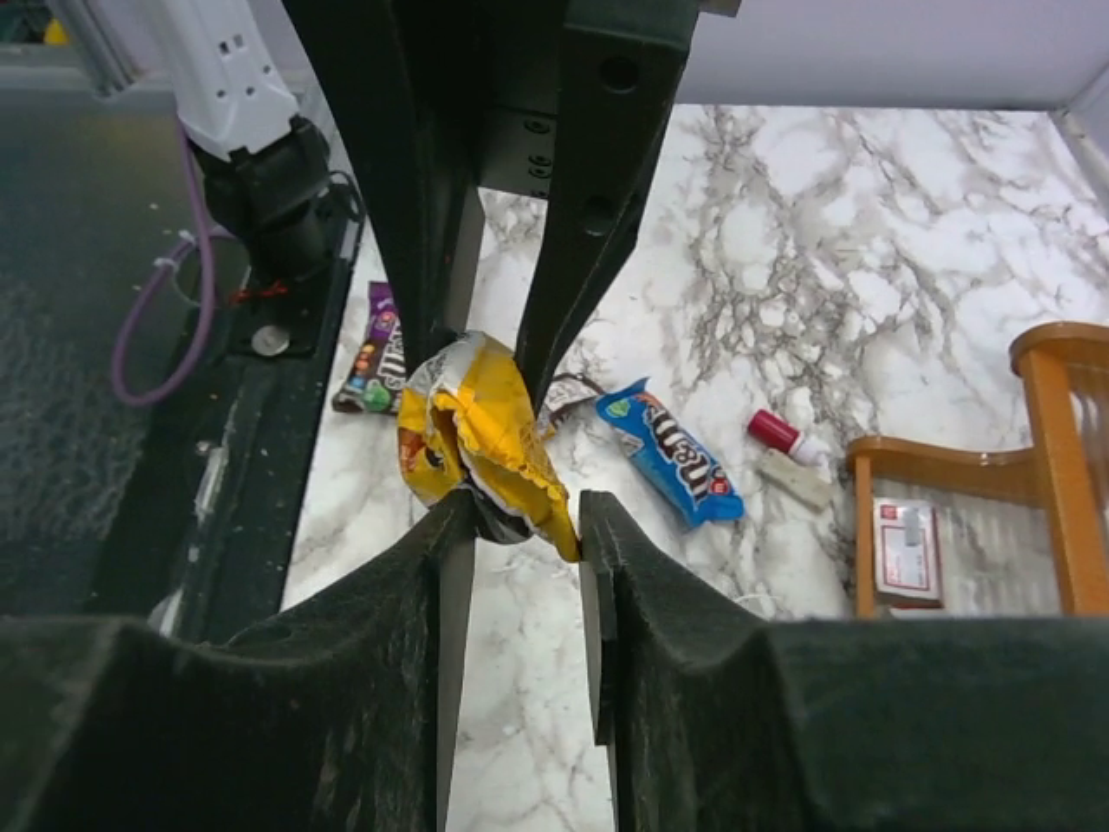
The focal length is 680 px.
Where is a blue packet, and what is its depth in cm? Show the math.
Position in the image: (664, 451)
Edge pixels: (615, 393), (724, 519)
Apparent size = √((724 - 615)² + (519 - 393)²) = 167 px
True size ≈ 11.5 cm
Distance from the camera = focal length × true size / apparent size = 680 × 11.5 / 167 = 46.8 cm
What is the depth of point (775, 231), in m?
0.623
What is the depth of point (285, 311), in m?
0.560
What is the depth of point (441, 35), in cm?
13.6
